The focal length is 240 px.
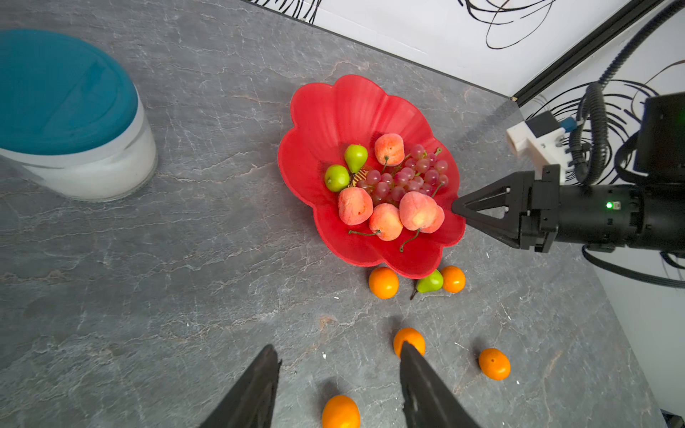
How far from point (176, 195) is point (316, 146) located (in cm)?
15.4

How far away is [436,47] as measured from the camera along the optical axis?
52.3cm

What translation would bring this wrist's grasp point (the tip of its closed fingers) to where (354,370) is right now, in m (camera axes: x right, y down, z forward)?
(0.015, 0.094, 0.147)

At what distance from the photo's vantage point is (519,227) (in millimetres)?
250

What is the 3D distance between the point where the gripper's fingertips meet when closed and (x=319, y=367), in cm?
16.0

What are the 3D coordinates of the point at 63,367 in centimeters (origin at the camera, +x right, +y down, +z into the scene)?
(-19.0, 9.6, 16.4)

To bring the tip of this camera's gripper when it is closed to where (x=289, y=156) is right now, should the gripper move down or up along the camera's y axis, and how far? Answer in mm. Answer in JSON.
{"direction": "up", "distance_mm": 110}

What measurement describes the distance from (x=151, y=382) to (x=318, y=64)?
1.342 ft

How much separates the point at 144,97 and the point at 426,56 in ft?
1.763

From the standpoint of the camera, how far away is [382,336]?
26.7 cm

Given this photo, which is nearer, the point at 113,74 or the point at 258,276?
the point at 113,74

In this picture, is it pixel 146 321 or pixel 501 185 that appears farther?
pixel 501 185

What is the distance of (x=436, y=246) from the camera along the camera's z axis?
283mm

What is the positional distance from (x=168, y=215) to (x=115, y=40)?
198 millimetres

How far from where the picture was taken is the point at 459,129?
1.593 feet

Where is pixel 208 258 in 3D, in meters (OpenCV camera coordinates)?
(-0.123, 0.036, 0.223)

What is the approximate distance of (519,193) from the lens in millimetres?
256

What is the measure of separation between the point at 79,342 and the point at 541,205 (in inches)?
15.74

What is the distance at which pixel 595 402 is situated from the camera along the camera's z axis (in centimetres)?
37.3

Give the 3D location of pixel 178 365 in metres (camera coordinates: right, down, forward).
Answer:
(-0.128, 0.109, 0.189)

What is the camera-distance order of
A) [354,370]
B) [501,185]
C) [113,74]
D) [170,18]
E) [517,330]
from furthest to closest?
1. [517,330]
2. [170,18]
3. [501,185]
4. [354,370]
5. [113,74]

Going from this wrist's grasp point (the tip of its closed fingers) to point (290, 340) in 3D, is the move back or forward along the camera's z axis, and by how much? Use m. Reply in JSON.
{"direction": "forward", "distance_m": 0.133}

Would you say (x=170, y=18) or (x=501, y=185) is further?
(x=170, y=18)

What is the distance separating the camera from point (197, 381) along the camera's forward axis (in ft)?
0.623

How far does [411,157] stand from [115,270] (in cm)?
34.3

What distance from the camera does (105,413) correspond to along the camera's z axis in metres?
0.164

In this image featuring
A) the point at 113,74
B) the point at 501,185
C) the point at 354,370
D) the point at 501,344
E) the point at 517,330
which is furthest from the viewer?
the point at 517,330
